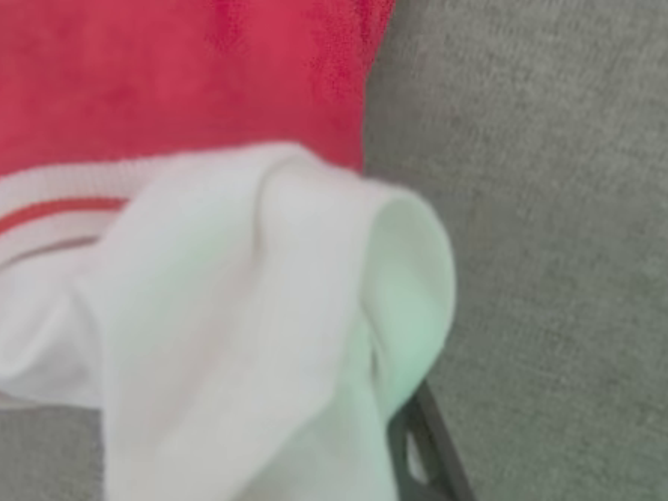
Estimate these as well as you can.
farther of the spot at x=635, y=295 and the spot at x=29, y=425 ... The spot at x=29, y=425
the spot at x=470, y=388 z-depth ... 145 mm
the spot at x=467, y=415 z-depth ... 145 mm
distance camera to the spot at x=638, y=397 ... 137 mm
